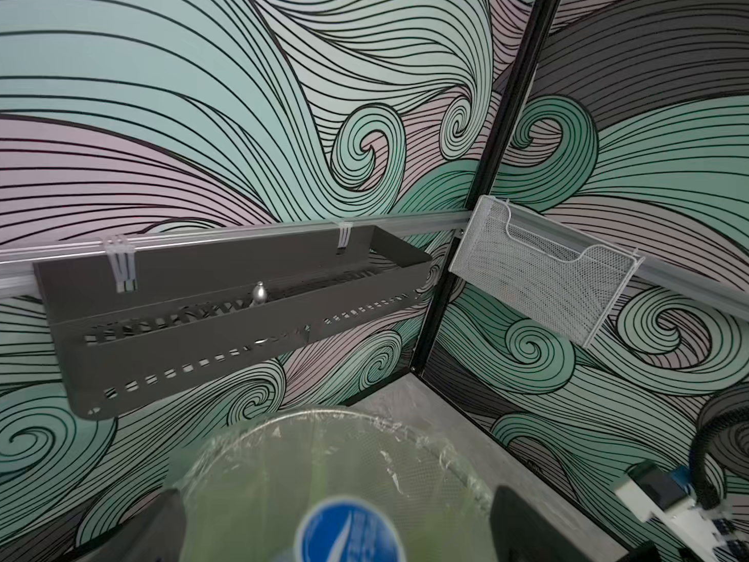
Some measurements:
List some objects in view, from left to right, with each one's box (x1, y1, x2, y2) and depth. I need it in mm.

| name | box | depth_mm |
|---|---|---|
| dark gray metal basket | [34, 226, 431, 419] | 274 |
| white mesh basket | [450, 196, 643, 346] | 587 |

